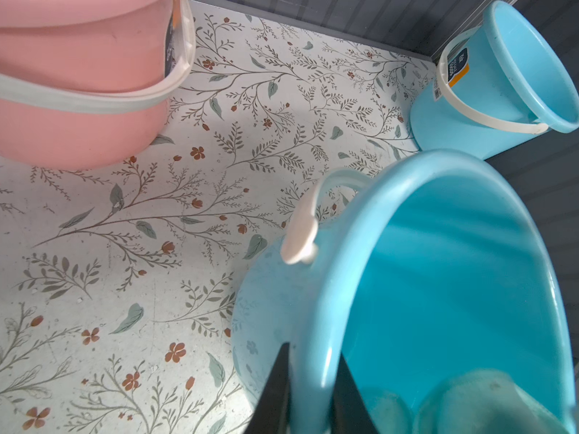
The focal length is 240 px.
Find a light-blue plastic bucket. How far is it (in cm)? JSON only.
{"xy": [507, 74], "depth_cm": 31.3}
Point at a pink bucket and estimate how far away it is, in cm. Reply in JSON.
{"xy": [67, 86], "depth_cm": 14.1}
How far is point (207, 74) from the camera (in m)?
0.33
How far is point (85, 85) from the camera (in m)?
0.15
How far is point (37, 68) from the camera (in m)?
0.13
